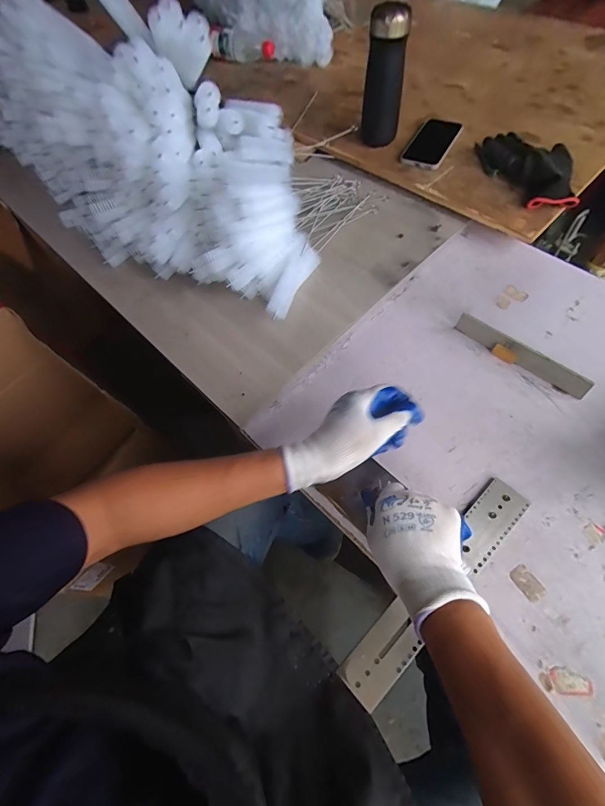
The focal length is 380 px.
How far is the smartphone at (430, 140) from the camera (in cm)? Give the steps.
Opposite edges: (400, 161), (461, 124)
Physical span parallel to the image plane ~ 14.5 cm
Span in pixels = sqrt((461 - 400)**2 + (161 - 124)**2) = 71 px
Distance = focal length * physical span / span in pixels = 380 * 14.5 / 71 = 77.6 cm
